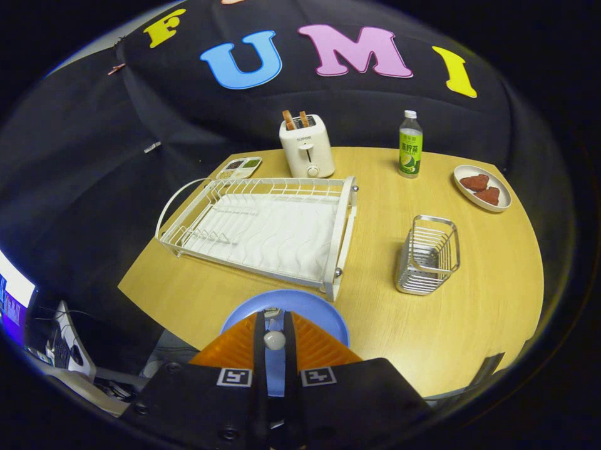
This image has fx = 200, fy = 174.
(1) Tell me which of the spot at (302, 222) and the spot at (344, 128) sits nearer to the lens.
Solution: spot at (302, 222)
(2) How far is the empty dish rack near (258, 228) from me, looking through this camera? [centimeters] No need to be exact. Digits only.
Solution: 43
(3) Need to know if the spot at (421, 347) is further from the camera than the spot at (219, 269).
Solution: No
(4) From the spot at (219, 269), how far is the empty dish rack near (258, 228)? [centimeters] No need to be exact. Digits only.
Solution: 13
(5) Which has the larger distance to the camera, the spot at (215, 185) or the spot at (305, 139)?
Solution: spot at (215, 185)
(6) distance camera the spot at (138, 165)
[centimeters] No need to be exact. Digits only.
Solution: 68
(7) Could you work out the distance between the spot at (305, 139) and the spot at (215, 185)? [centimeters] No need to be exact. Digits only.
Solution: 28
